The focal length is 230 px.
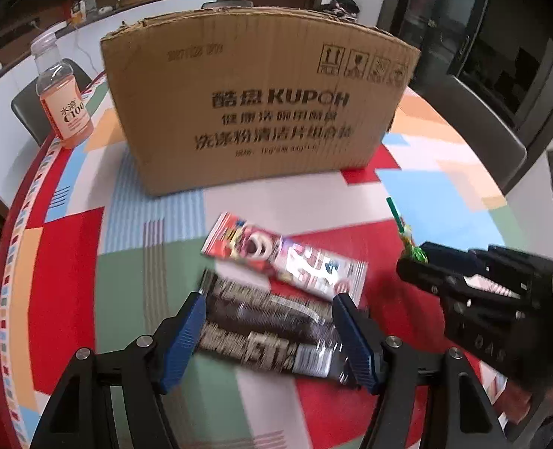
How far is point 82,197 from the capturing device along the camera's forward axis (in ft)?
0.62

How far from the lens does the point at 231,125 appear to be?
0.510 ft

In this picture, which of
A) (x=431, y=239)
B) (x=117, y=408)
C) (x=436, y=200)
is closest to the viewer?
(x=117, y=408)

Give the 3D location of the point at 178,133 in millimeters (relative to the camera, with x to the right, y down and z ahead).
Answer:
(-69, -66, 146)

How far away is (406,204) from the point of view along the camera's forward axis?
0.23 meters

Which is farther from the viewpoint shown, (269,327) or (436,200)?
(436,200)

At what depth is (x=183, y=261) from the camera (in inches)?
6.65

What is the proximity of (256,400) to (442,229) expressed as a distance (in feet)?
0.84

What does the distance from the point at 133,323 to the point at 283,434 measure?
135mm

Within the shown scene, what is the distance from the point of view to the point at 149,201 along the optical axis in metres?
0.20

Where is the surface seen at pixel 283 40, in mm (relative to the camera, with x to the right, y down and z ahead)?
(5, -113, 107)

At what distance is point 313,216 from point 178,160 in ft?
0.41

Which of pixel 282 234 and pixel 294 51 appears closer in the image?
pixel 294 51

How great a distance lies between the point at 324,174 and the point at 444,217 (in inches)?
6.49

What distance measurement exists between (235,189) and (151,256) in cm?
9.7

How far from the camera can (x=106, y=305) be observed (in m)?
0.14

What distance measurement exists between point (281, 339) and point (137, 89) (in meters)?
0.18

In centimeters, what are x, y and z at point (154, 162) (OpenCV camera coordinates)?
(-9.6, -5.1, 15.9)

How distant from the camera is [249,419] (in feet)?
0.37

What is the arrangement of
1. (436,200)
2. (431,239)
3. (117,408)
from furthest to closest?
1. (436,200)
2. (431,239)
3. (117,408)

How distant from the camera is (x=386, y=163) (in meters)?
0.27

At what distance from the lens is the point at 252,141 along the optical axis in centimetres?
17.4

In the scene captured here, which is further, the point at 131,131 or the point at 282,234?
the point at 282,234
